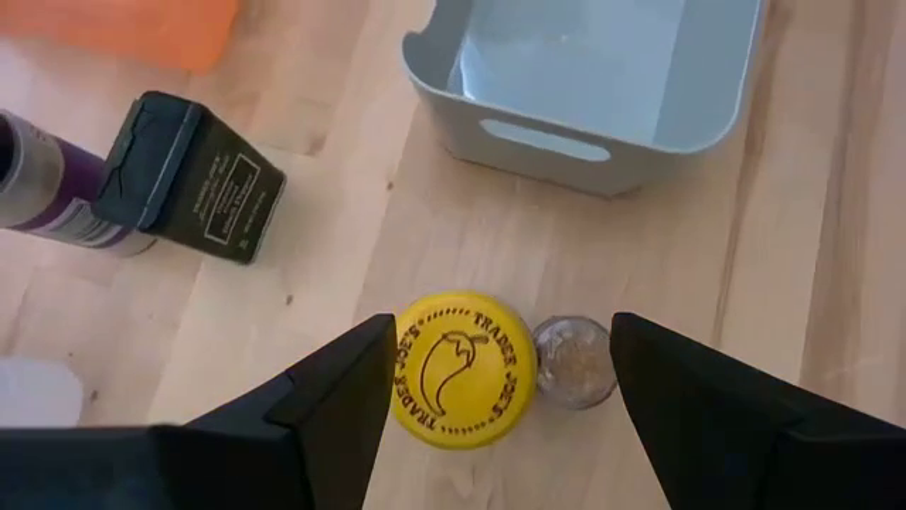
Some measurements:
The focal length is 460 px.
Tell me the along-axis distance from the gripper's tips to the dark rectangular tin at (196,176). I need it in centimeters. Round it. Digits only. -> 9
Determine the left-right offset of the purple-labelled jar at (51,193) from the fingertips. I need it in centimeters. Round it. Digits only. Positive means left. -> 18
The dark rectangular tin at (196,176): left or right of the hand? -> left
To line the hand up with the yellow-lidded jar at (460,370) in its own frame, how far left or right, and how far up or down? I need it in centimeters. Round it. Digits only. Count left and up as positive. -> [1, -2]
